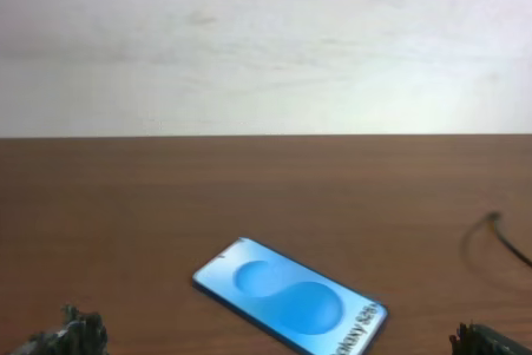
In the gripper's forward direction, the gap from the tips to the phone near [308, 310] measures 172mm.
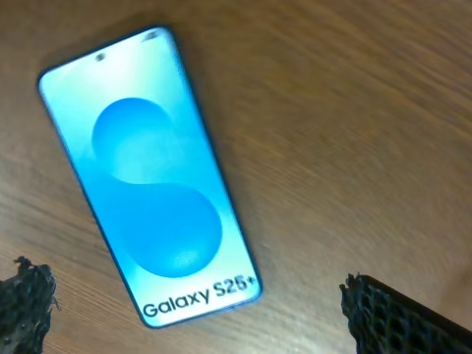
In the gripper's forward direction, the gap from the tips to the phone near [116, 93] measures 95mm.
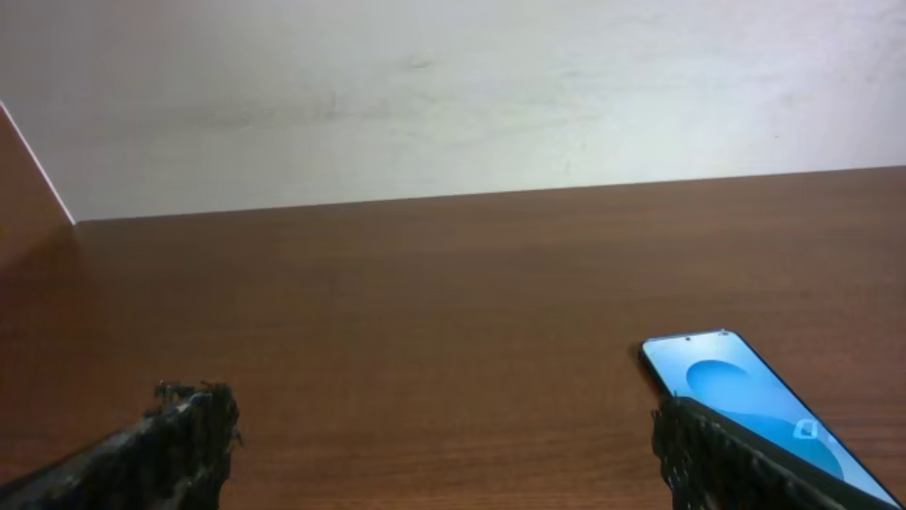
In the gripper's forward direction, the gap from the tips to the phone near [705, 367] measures 179mm.
